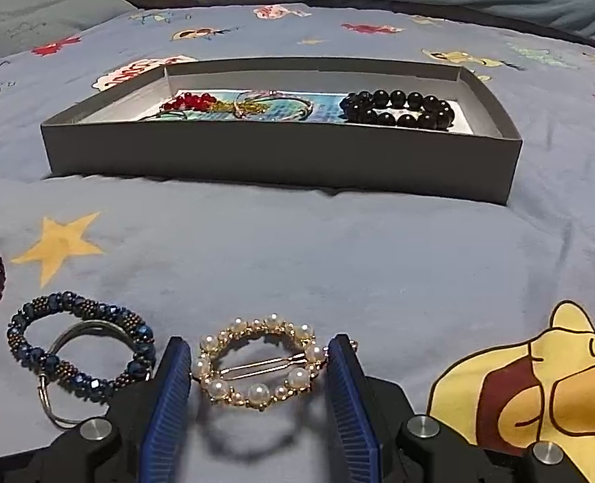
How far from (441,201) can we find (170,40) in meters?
0.691

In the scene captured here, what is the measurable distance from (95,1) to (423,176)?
1.256 metres

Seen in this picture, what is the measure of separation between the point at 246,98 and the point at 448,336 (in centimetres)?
30.1

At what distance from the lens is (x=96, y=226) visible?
198 millimetres

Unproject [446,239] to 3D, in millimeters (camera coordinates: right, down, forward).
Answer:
(64, -1, 175)

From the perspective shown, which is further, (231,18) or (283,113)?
(231,18)

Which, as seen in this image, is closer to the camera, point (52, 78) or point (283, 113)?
point (283, 113)

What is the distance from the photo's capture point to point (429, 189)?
0.689ft

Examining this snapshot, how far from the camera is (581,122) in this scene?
1.094 feet

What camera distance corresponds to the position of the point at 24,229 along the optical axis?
0.654 feet

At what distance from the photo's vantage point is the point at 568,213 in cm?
19.0

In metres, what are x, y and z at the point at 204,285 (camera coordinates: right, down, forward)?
(-0.036, 0.017, 0.162)

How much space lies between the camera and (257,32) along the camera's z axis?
28.30 inches

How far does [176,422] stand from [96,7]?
1291 millimetres

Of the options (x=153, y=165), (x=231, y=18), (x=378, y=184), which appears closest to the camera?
(x=378, y=184)

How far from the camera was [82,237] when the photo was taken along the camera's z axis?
7.56 inches

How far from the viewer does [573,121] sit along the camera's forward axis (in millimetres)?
332

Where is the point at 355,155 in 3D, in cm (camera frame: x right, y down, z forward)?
(3.0, -4.3, 20.9)

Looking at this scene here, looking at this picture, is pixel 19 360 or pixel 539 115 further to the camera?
pixel 539 115

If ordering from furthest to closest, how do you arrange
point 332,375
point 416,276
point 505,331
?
point 416,276 → point 505,331 → point 332,375

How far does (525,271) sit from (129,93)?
34.5 centimetres

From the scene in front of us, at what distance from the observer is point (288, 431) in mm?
120

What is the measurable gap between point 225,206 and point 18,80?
0.542 metres
